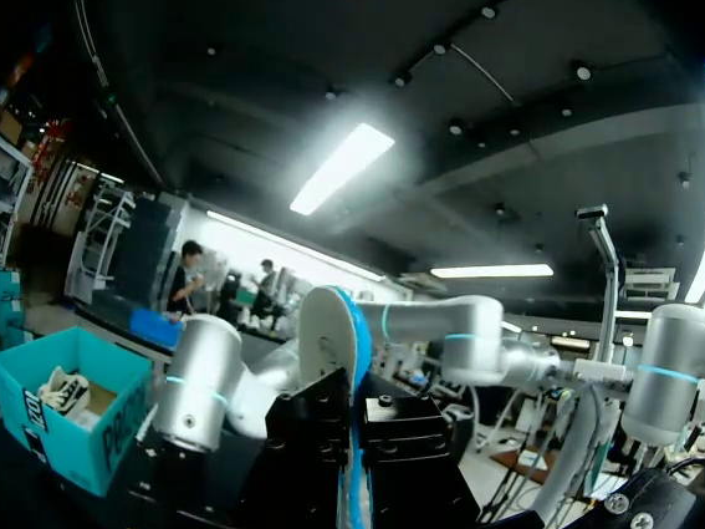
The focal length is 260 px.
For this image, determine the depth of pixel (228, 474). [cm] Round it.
42 centimeters.
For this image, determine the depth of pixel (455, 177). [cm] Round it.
224 centimeters.
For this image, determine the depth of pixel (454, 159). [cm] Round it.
217 centimeters.
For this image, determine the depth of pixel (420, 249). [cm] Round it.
435 centimeters.
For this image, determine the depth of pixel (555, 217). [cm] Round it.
233 centimeters.
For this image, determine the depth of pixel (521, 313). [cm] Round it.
464 centimeters.
